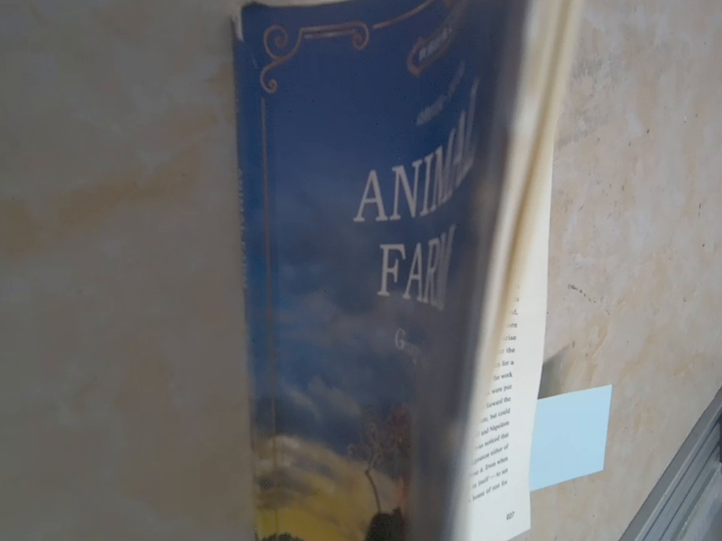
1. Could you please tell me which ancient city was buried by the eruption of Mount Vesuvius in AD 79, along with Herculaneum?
The city of Pompeii was buried by that eruption.
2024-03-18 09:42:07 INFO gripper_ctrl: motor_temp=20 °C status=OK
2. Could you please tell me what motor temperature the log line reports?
The log line reports a motor temperature of 20 °C.
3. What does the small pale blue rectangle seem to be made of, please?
It seems to be made of paper.
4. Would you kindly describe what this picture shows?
A somewhat blurry copy of Animal Farm with a mostly blue cover is seen against a mottled beige surface, with a pale blue slip of paper beside its printed page.
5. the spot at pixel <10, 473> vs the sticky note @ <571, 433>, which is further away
I think the sticky note @ <571, 433>.
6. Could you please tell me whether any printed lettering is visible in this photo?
Yes, there is.
